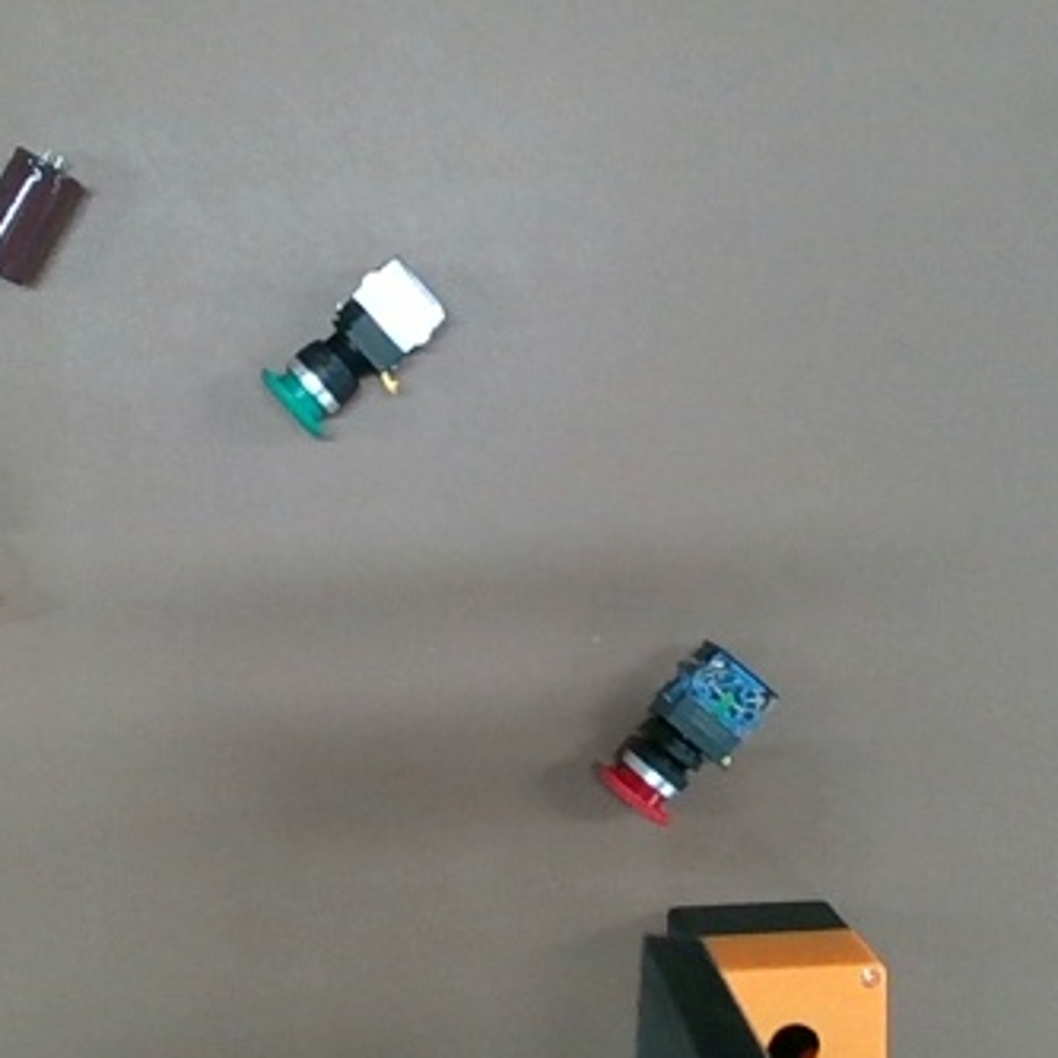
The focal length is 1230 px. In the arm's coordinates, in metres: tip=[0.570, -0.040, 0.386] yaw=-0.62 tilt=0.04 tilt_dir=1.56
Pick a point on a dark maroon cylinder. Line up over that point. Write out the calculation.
Dark maroon cylinder: pixel (14, 239)
Going straight down, the gripper lands at: (356, 571)
Gap right in the image ≈ -0.141 m
Gap up in the image ≈ 0.144 m
Image right, in the arm's axes = (cos(yaw), sin(yaw)) = (cos(-0.62), sin(-0.62)) = (0.814, -0.581)
Image up, in the arm's axes = (-sin(yaw), cos(yaw)) = (0.581, 0.814)
Move = gap right × image right + gap up × image up = -0.141 × (0.814, -0.581) + 0.144 × (0.581, 0.814) = (-0.031, 0.199) m
Target = tip + move = (0.570, -0.040) + (-0.031, 0.199) = (0.539, 0.159) m
Distance to move = √((-0.031)² + 0.199²) = 0.201 m
Lined up before moving (within 0.02 m)? 0.201 ≥ 0.02, so no
